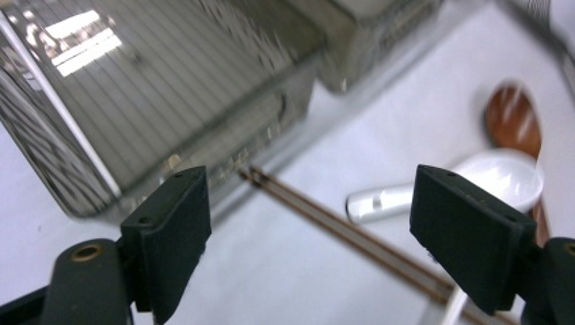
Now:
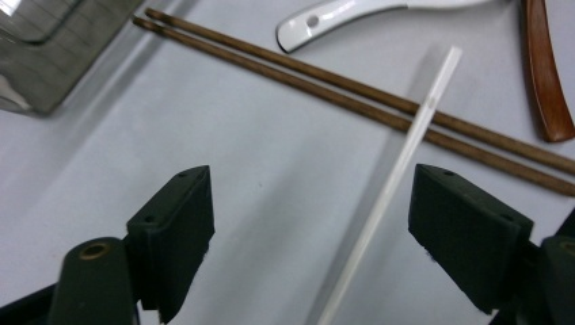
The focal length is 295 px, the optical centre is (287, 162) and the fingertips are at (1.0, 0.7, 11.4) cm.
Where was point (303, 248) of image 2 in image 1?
out of view
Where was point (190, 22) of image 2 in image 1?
[282, 180]
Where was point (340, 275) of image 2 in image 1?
out of view
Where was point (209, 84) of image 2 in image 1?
[286, 234]
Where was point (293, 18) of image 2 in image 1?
[361, 197]
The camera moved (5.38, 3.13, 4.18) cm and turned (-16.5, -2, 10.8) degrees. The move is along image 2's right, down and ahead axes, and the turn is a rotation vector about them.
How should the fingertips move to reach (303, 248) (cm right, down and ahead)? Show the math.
Same point in image 1: out of view, so can't triangulate
Depth by eye ≈ 15.3 cm
Right of the camera = (x - centre x) × depth / focal length = (303 - 287) × 15.3 / 295 = 0.8 cm
Down from the camera = (y - centre y) × depth / focal length = (248 - 162) × 15.3 / 295 = 4.5 cm
Offset = (right, down, depth) - fingertips = (0.8, 4.5, 15.3) - (1.0, 0.7, 11.4) = (-0.2, 3.8, 3.9) cm
If I closed now, would that point be between the fingertips? no
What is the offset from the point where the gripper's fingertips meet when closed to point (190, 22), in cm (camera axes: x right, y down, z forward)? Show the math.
Same point in image 1: (282, 180)
Lens distortion: small
Without the rotation = (282, 180) rotated by (16.5, 2, -10.8) degrees = (288, 94)
Parallax in x = 288 - 190 = 98 px
Pixels from centre = 288 - 287 = 1 px
Depth = (focal length × move right - pixels from centre × move ahead) / parallax = (295 × 5.38 - 1 × 4.18) / 98 = (1587.1 - 4.18) / 98 = 1582.92 / 98 = 16.2 cm
Right of the camera = (x - centre x) × depth / focal length = (190 - 287) × 16.2 / 295 = -5.3 cm
Down from the camera = (y - centre y) × depth / focal length = (22 - 162) × 16.2 / 295 = -7.7 cm
Offset = (right, down, depth) - fingertips = (-5.3, -7.7, 16.2) - (1.0, 0.7, 11.4) = (-6.3, -8.4, 4.8) cm
If I closed now, would that point be between the fingertips? no
